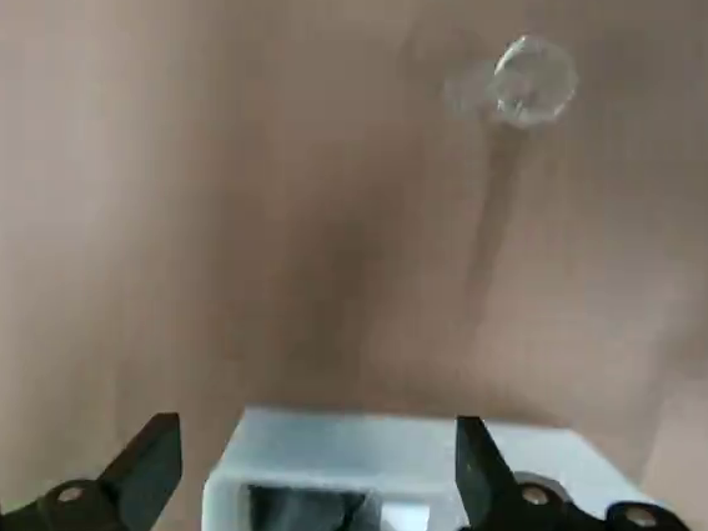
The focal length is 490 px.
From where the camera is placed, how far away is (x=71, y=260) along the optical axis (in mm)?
366

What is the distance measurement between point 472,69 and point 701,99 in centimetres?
16.7

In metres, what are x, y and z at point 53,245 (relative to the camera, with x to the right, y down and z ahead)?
(-0.229, -0.015, 0.363)

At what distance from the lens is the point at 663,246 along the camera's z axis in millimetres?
380

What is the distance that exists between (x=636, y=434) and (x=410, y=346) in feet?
0.738

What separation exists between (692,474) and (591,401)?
0.133 metres

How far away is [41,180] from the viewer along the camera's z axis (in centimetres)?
34.8

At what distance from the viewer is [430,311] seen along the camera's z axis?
0.389 m

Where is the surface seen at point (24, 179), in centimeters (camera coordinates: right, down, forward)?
(-24.0, -6.3, 34.7)

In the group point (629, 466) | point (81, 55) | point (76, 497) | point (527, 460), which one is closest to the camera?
point (76, 497)

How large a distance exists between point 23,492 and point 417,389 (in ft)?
1.201

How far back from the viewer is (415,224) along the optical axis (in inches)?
14.46

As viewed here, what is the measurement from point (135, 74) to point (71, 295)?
177 millimetres

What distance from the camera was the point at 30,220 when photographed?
35.6 centimetres

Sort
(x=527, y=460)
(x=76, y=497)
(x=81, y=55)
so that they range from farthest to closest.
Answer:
(x=527, y=460) > (x=81, y=55) > (x=76, y=497)

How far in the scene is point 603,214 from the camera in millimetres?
370

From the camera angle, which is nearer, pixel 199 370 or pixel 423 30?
pixel 423 30

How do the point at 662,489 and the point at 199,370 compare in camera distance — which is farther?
the point at 662,489

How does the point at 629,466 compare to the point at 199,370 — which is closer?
the point at 199,370

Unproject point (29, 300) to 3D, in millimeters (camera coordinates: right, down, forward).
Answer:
(-256, 28, 375)

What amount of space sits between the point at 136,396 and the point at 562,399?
36.3 cm

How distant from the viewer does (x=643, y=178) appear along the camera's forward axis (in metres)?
0.363

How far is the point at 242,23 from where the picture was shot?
12.68 inches
